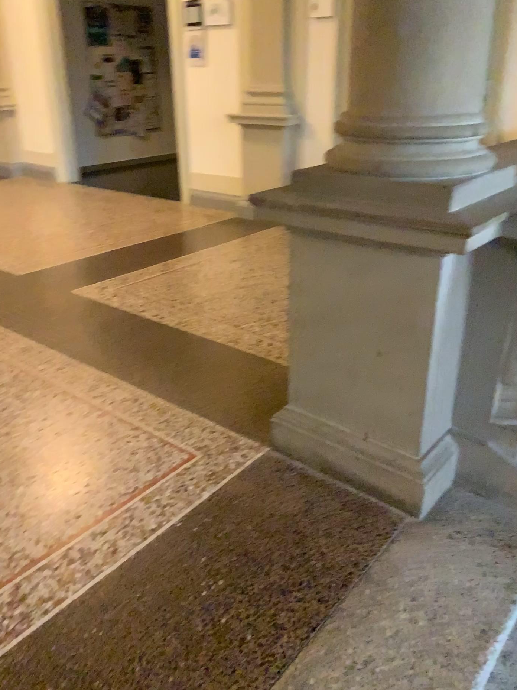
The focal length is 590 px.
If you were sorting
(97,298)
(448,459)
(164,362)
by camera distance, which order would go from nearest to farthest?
(448,459)
(164,362)
(97,298)

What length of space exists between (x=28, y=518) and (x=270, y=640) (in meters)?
0.84

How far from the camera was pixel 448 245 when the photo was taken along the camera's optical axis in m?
1.45

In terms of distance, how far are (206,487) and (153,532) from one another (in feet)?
0.81

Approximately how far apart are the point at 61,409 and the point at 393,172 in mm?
1582

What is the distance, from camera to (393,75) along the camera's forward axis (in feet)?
4.87

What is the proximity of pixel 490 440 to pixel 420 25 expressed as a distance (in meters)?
1.23

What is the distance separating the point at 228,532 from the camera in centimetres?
174

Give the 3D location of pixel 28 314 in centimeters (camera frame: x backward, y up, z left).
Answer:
(-330, 17, 129)

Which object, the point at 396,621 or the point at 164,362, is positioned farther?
the point at 164,362

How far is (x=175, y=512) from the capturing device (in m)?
1.83

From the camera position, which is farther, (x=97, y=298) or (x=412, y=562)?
(x=97, y=298)

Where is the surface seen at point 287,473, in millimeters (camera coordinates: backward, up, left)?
(-1998, -434, -97)

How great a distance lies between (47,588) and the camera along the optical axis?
1.56 m

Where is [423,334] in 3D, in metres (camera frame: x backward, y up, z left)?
(-1.62, 0.03, -0.45)

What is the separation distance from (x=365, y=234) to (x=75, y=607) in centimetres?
120

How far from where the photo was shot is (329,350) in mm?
1826

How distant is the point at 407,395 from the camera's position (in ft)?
5.59

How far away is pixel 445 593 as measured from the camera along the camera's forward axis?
154 cm

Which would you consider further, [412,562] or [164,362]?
[164,362]

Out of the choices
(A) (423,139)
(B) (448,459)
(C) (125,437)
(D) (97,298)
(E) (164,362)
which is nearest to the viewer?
(A) (423,139)

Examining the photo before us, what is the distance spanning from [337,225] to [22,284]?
2792 millimetres

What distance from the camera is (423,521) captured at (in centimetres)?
180
